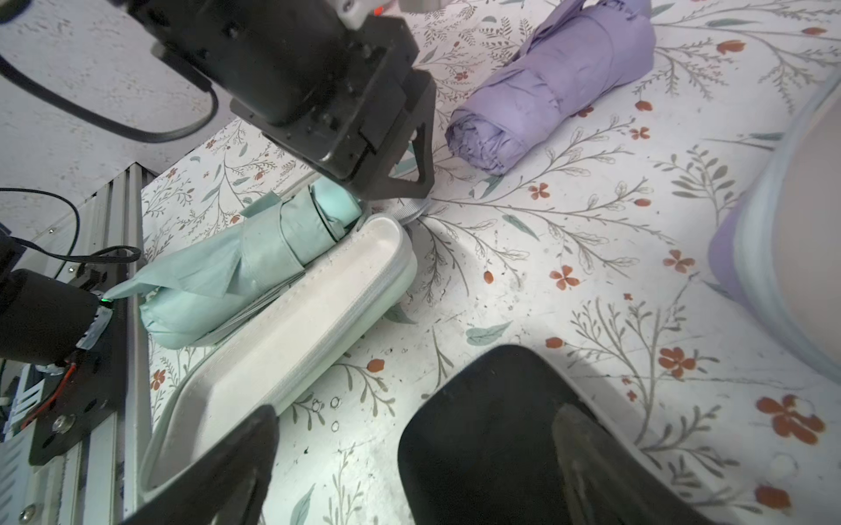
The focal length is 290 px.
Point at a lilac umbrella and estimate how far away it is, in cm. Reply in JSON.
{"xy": [588, 51], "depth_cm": 19.4}
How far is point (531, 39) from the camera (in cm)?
21.8
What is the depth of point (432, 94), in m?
0.155
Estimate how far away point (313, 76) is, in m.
0.128
